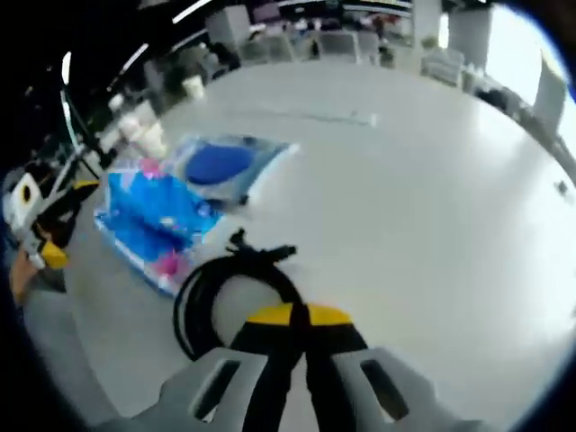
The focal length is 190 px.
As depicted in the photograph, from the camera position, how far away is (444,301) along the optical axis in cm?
11.7

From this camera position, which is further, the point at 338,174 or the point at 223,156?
the point at 223,156

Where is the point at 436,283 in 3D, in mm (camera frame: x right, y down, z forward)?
(122, 54, 127)

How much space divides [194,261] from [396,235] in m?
0.195

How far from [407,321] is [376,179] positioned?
148 millimetres

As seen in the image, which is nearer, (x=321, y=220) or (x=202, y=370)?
(x=202, y=370)

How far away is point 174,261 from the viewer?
0.532 feet

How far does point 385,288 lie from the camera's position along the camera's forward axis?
13.5cm

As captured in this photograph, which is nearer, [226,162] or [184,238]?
[184,238]

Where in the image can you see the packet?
[153, 220]

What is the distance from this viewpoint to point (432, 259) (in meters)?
0.139

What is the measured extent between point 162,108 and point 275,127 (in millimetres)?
5205

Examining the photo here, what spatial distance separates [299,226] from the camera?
0.581 feet

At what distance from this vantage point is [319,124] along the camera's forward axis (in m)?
0.272

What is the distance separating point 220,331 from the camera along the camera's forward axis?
13.0cm

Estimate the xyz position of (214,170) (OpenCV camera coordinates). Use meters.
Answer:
(-0.104, -0.064, 0.223)

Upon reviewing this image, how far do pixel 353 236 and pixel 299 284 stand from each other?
0.063m

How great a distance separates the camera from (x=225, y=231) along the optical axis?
0.603 feet

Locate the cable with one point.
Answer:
[216, 289]
